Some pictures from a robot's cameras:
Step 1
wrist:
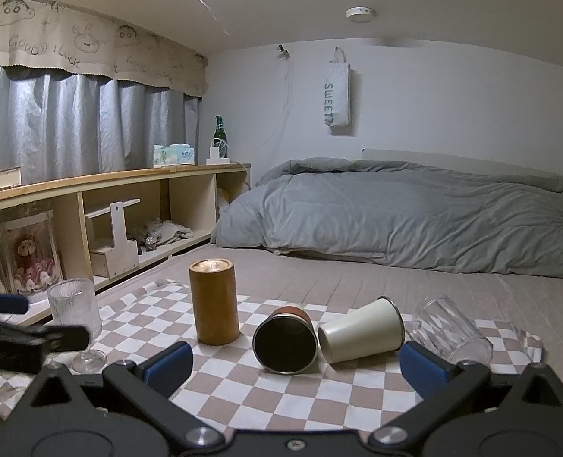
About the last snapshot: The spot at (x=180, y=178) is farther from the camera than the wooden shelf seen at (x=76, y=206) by 0.704 m.
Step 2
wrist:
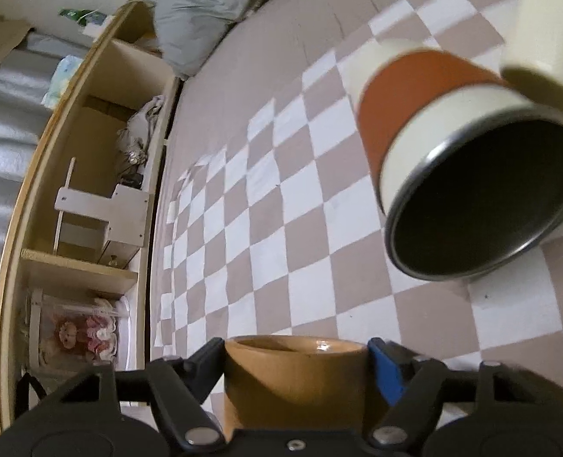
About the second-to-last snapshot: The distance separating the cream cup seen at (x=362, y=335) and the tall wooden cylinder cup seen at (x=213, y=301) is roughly 0.219 m.
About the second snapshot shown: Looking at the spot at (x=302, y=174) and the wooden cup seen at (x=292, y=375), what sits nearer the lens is the wooden cup seen at (x=292, y=375).
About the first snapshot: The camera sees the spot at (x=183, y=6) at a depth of 1.030 m.
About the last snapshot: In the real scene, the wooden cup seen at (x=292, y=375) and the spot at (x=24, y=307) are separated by 0.649 m, point to point.
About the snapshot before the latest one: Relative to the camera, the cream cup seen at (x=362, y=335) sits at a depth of 0.403 m.
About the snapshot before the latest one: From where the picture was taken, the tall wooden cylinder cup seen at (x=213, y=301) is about 0.459 m away.
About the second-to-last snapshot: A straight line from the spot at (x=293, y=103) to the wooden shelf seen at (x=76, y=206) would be 1.157 m long.
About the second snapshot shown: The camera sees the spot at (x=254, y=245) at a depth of 0.270 m.
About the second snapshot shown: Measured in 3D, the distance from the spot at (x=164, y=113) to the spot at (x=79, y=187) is 0.313 m.
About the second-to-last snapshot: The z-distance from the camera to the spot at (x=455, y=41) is 1.200 m.
